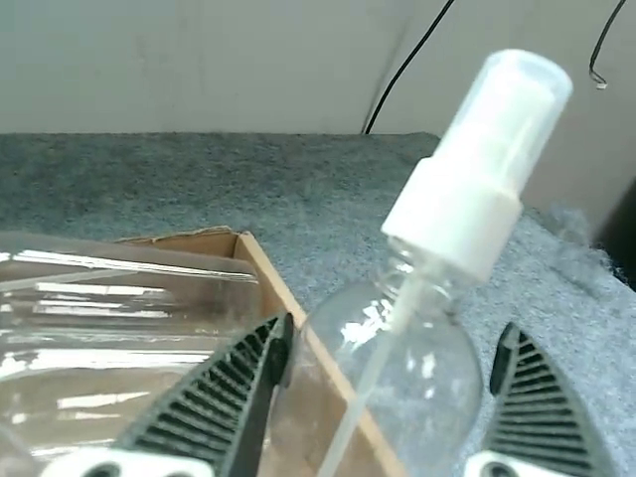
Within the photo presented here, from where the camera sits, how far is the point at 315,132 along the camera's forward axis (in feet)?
1.345

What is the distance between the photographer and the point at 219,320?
17.3 cm

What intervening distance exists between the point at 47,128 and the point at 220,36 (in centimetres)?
13.4

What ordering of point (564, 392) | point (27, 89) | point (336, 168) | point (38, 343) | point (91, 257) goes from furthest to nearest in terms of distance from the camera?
point (336, 168) > point (27, 89) > point (91, 257) > point (38, 343) > point (564, 392)

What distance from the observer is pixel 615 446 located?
7.96 inches

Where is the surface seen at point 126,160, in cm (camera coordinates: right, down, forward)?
(-13.5, -5.2, 29.9)

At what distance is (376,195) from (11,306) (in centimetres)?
25.2

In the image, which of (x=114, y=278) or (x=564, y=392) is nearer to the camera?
(x=564, y=392)

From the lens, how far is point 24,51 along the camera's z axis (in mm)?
271

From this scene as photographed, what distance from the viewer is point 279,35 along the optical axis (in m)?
0.340

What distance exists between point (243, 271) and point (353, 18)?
0.266m

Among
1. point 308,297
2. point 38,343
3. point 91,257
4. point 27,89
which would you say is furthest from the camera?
point 27,89

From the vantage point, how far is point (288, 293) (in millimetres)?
171

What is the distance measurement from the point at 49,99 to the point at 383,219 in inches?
9.27

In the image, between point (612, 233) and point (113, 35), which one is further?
point (612, 233)

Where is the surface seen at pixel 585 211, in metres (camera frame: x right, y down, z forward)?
(0.447, -0.049, 0.785)

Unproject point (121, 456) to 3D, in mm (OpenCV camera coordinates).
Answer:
(-34, 35, 73)

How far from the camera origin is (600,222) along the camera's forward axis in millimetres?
846

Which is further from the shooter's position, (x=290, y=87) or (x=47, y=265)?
(x=290, y=87)

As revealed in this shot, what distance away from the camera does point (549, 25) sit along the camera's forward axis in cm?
46.2

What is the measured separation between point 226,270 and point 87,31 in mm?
210

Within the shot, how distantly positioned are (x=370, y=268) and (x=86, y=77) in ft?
0.737

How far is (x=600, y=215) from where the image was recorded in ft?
2.710
